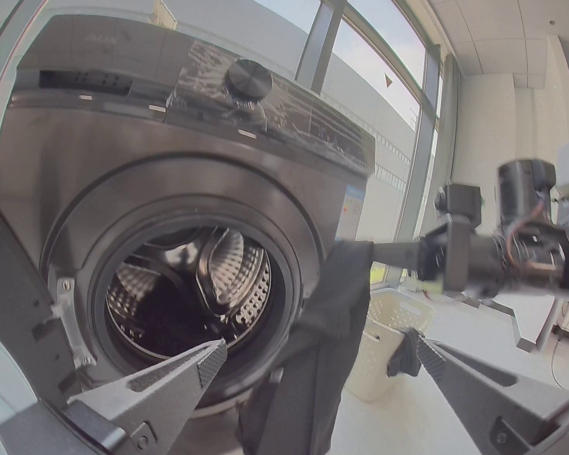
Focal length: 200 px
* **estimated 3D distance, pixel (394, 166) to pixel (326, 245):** 63.7 inches
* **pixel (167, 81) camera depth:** 6.9 inches
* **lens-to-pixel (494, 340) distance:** 35.0 inches
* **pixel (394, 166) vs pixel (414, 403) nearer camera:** pixel (414, 403)
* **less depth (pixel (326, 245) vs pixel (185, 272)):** pixel (326, 245)
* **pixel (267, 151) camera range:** 10.5 inches
